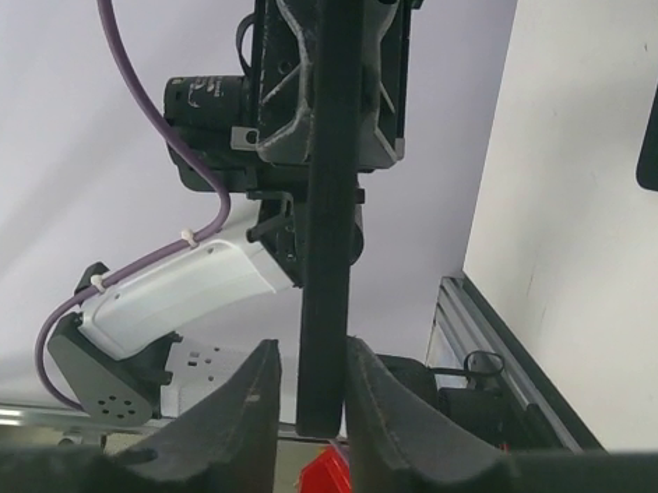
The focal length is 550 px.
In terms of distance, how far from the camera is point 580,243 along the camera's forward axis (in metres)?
0.452

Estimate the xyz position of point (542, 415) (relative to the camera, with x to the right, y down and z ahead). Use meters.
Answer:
(0.188, 0.149, 0.472)

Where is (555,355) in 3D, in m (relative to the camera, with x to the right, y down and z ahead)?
(0.197, 0.095, 0.473)

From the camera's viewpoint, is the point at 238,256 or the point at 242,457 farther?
the point at 238,256

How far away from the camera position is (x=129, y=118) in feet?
2.331

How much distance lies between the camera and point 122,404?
45.2cm

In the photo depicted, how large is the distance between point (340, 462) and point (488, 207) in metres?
0.472

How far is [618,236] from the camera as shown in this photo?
40.0 centimetres

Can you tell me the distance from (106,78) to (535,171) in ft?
1.712

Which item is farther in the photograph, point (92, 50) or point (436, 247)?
point (436, 247)

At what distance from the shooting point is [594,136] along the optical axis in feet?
1.480

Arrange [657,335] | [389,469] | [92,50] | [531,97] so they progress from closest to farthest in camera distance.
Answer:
[389,469]
[657,335]
[531,97]
[92,50]

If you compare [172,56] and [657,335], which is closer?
[657,335]

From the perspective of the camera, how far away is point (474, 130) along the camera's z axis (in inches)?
28.53

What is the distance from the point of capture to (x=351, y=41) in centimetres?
13.3

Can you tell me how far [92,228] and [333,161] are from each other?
72.8cm

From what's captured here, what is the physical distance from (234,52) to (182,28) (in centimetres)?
6.6

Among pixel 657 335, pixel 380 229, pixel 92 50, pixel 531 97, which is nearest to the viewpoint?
pixel 657 335

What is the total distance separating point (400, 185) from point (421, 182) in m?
0.029

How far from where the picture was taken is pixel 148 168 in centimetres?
74.1

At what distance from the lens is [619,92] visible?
42.2 centimetres

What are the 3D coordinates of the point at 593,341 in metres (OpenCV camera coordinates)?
(0.202, 0.073, 0.416)
